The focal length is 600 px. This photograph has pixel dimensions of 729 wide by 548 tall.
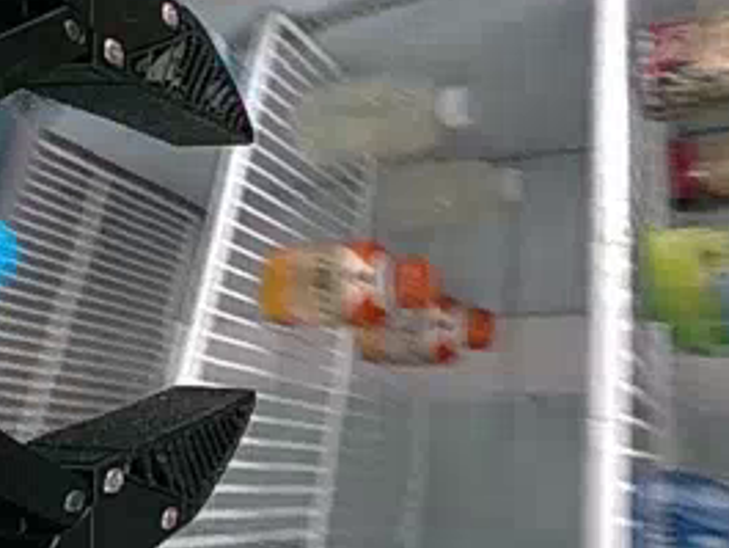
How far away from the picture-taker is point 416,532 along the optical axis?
649 mm

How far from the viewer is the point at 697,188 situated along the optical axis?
45.8 cm

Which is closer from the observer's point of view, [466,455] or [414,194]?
[414,194]

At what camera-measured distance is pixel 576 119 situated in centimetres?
60.1

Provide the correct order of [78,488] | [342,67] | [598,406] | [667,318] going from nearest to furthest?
[78,488] → [598,406] → [667,318] → [342,67]

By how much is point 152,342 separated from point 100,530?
2.861 feet

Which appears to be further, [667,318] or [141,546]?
[667,318]

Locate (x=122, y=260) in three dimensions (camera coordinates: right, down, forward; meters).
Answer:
(-0.343, -0.021, 0.922)

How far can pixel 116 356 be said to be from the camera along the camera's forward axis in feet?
2.974

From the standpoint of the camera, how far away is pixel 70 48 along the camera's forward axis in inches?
4.99

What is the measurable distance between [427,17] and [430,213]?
0.177 meters

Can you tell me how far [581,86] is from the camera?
545 millimetres

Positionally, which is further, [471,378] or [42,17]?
[471,378]

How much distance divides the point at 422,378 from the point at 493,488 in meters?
0.143

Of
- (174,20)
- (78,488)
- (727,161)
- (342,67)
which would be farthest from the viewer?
(342,67)

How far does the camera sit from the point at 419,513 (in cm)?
65.6

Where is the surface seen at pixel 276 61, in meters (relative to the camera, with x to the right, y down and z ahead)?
(-0.072, -0.180, 0.518)

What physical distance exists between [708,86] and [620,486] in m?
0.247

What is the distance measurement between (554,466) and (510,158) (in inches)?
13.96

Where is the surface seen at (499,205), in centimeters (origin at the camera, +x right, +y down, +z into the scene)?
(13.0, -6.6, 55.9)

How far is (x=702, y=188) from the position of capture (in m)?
0.456

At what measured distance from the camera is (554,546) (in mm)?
568

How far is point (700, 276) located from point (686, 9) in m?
0.253
